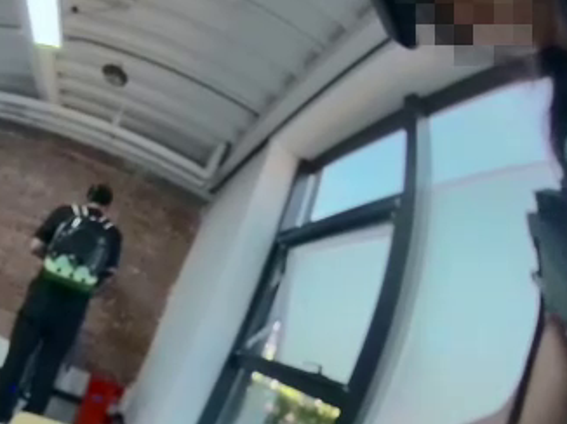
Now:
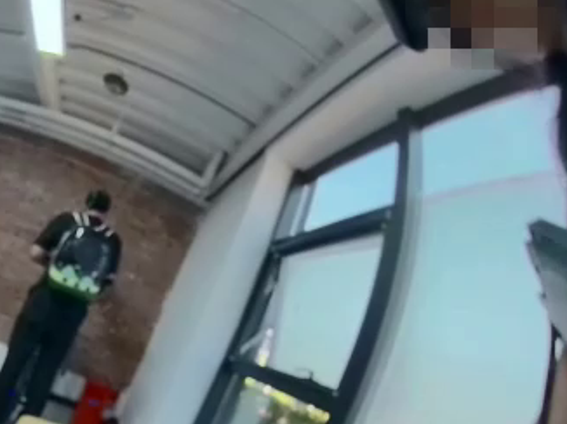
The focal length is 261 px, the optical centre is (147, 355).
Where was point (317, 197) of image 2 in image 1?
[323, 186]
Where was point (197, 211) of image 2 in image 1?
[201, 203]
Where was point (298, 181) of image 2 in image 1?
[303, 171]
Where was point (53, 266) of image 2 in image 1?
[48, 257]
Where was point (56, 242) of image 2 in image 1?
[52, 234]
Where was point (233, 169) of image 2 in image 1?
[237, 160]
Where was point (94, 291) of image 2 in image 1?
[91, 282]
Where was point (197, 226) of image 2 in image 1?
[201, 219]
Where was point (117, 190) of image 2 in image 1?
[119, 183]
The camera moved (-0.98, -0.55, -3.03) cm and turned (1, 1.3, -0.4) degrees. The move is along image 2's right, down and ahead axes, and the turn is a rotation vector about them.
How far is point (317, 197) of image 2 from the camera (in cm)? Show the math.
Match in image 1: (323, 186)
Lens distortion: too large to triangulate
Depth by eye ≈ 149.6 cm
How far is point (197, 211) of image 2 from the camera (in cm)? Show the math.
Match in image 1: (201, 203)
Lens distortion: too large to triangulate
Depth by eye ≈ 270.5 cm
